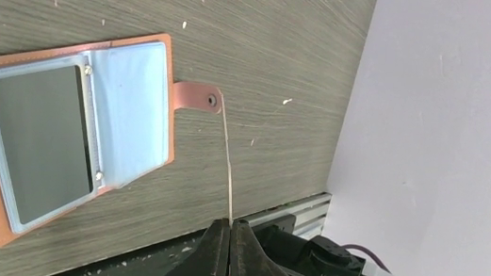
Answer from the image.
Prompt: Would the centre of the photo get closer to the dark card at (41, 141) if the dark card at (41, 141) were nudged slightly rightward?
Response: yes

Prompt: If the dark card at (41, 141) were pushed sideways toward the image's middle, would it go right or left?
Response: right

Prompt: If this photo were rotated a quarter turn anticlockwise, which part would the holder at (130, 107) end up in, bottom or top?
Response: bottom

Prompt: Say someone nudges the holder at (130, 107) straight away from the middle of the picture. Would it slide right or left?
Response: left

